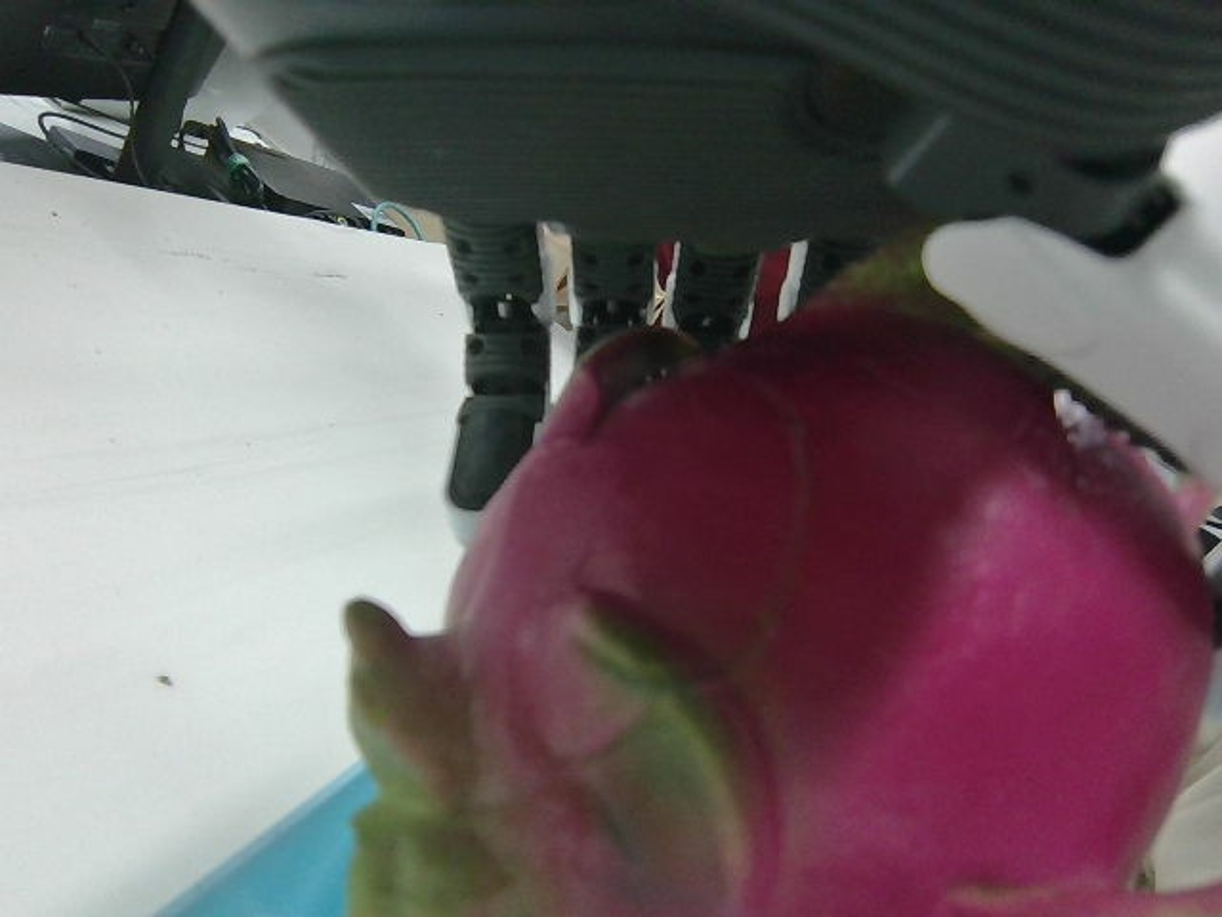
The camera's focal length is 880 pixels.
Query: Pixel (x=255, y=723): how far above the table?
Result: It's 0.0 inches up.
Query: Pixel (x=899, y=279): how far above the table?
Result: Its height is 13.4 inches.
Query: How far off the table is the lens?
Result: It's 13.4 inches up.
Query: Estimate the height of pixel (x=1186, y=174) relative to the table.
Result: It's 14.2 inches up.
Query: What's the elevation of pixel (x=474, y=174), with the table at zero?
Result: It's 12.8 inches up.
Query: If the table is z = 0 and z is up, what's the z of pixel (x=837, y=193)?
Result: It's 13.5 inches up.
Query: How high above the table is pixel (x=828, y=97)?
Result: It's 13.7 inches up.
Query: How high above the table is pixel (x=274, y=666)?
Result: Its height is 0.0 inches.
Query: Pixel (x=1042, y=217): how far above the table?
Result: It's 13.8 inches up.
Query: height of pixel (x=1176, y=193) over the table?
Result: Its height is 14.1 inches.
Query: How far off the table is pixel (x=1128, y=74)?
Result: Its height is 14.2 inches.
